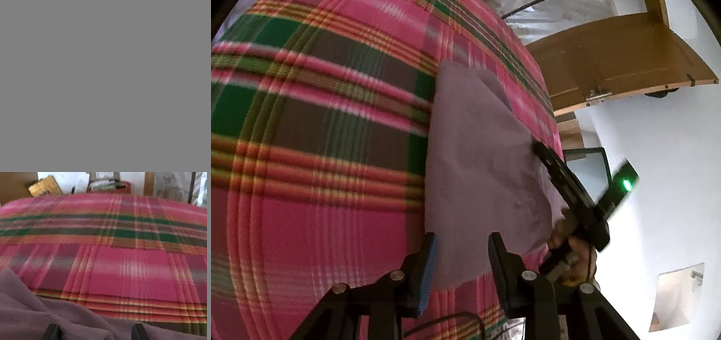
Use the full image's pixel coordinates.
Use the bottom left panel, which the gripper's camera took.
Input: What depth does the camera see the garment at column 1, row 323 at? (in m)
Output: Around 0.119 m.
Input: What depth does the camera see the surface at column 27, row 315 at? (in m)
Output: Around 0.125 m.
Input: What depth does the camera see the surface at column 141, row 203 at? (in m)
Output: Around 0.461 m.
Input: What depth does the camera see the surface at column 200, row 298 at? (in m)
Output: Around 0.182 m.
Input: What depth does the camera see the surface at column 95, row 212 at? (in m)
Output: Around 0.394 m.
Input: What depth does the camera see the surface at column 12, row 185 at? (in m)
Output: Around 1.110 m.
